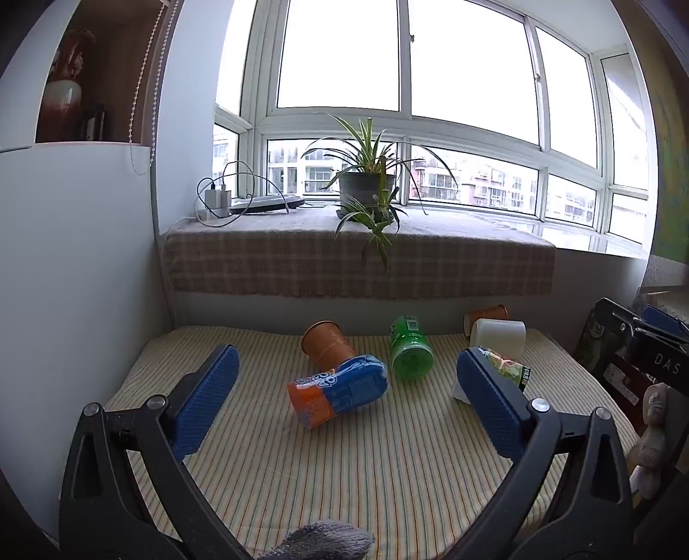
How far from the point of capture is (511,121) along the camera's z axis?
43.59 inches

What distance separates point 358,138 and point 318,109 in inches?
26.40

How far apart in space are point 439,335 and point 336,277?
23.9 centimetres

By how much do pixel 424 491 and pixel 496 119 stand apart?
160.1cm

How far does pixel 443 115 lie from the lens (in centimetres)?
110.4

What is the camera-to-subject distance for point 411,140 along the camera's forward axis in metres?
1.121

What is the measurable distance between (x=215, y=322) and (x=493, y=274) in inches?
24.65

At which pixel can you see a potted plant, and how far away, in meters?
[366,185], 0.578 meters

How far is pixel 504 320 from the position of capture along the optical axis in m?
0.423

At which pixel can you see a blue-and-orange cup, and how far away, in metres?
(338,390), 0.292 metres

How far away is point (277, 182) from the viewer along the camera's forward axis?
1193 mm

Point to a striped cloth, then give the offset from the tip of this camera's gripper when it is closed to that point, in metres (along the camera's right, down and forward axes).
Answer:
[388,465], offset (0.049, 0.181, 0.110)

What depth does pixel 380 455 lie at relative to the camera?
10.07 inches

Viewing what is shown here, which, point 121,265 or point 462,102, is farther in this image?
point 462,102

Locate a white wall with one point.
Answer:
(78, 302)

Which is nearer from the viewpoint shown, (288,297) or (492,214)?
(288,297)

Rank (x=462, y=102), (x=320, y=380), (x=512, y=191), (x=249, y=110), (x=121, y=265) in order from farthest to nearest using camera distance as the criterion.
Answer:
(x=512, y=191) > (x=462, y=102) > (x=249, y=110) > (x=121, y=265) > (x=320, y=380)

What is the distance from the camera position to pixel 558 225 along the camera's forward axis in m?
1.236

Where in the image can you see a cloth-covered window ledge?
(358, 263)

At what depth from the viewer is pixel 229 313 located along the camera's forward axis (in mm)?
533

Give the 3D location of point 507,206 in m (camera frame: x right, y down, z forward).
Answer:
(0.919, -0.387, 1.269)

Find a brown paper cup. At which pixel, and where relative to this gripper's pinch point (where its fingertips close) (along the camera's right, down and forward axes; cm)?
(326, 343), offset (-2.7, 6.8, 25.2)

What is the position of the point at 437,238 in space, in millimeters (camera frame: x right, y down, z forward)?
(180, -70, 495)
